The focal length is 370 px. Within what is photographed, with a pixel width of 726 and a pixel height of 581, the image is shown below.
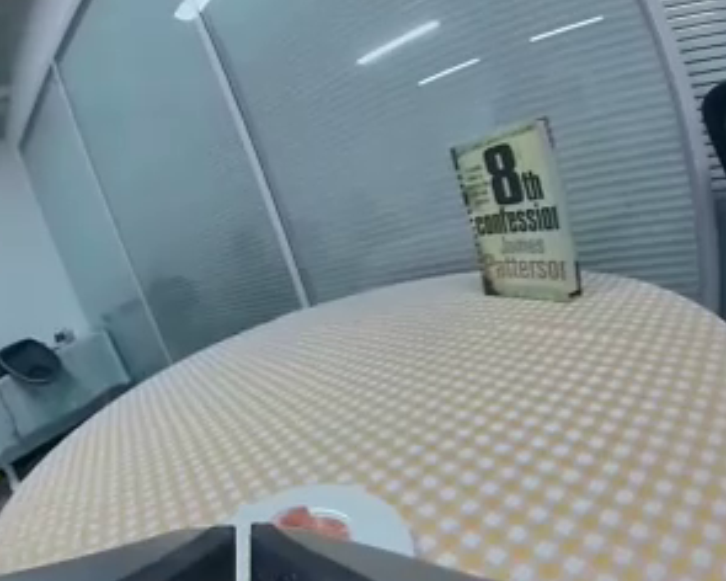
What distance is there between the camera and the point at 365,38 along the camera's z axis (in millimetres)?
890

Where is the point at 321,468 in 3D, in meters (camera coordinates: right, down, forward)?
(-0.031, 0.158, 0.310)

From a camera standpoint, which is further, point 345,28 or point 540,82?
point 345,28

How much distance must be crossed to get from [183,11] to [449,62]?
0.93 m

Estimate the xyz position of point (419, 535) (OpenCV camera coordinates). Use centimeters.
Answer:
(4.5, 15.5, 21.8)

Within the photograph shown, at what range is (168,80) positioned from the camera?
119.3cm

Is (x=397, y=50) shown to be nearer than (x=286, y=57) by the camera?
Yes

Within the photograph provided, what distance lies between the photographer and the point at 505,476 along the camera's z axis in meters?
0.26

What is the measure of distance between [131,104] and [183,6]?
496 mm

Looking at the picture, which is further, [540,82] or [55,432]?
[55,432]

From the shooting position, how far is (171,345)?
1768mm

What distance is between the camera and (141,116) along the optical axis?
1.32 meters

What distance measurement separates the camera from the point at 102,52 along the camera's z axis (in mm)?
1290

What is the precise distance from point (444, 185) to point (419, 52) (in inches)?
12.50

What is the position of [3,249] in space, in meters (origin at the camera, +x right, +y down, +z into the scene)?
(-2.521, -0.402, 1.886)

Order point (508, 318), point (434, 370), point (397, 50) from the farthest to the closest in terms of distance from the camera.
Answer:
1. point (397, 50)
2. point (508, 318)
3. point (434, 370)

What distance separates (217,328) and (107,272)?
99.8 cm

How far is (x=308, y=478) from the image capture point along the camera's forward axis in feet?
0.98

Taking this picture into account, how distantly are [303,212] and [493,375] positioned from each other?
0.87m

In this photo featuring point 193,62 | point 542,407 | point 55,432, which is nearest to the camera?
point 542,407

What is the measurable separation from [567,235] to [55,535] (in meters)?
0.73

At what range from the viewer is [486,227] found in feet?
2.07

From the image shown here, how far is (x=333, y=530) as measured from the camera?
0.23 meters
